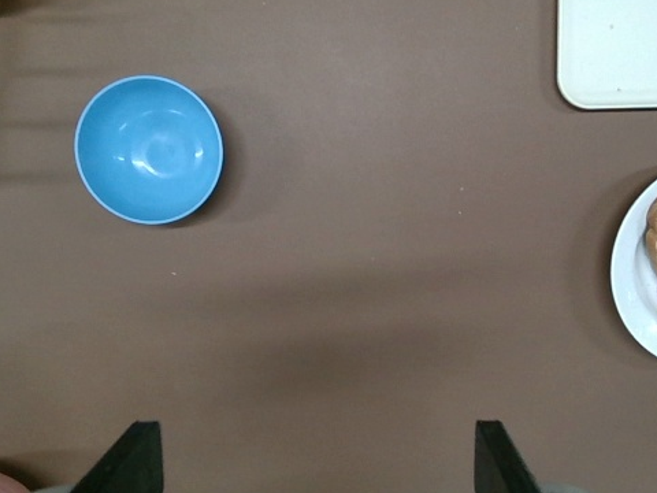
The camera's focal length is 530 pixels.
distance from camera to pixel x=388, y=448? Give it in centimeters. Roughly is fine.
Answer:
~58 cm.
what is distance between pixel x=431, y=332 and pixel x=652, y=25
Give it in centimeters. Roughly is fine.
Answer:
~38 cm.
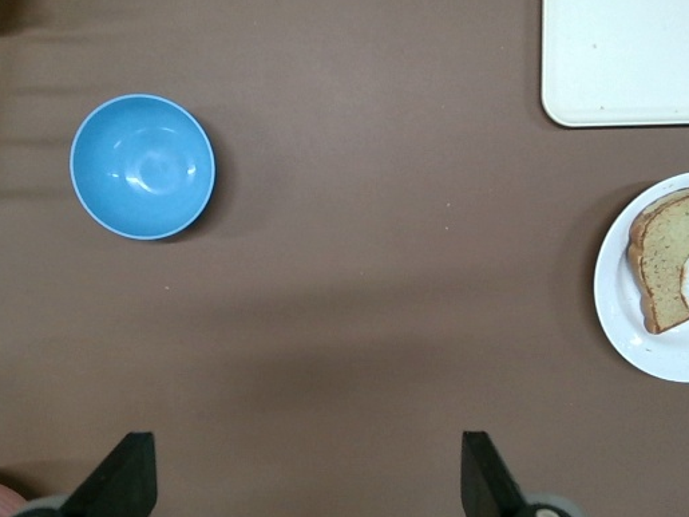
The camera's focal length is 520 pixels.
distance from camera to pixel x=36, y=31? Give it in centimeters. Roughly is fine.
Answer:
~51 cm.
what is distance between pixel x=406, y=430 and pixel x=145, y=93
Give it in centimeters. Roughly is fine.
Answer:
~45 cm.
